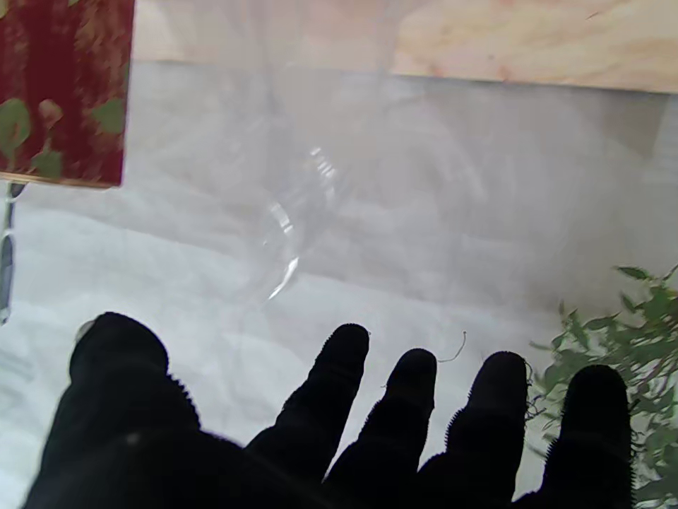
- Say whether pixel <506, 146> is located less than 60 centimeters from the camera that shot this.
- yes
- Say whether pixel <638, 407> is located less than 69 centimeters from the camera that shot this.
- yes
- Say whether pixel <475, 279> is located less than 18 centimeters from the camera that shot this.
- no
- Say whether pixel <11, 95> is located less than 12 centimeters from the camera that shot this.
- no
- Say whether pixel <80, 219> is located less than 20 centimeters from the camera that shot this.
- no
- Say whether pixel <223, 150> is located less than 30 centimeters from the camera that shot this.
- no
